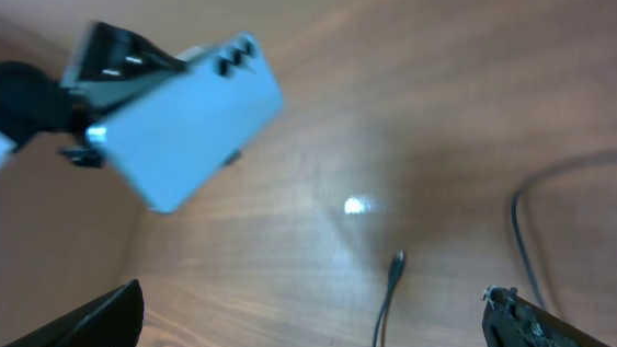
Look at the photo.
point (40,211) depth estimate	32.4 inches
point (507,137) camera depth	13.6 inches
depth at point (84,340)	2.8 inches
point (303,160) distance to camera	21.8 inches
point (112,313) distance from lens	3.2 inches
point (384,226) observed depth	16.2 inches
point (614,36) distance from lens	12.3 inches
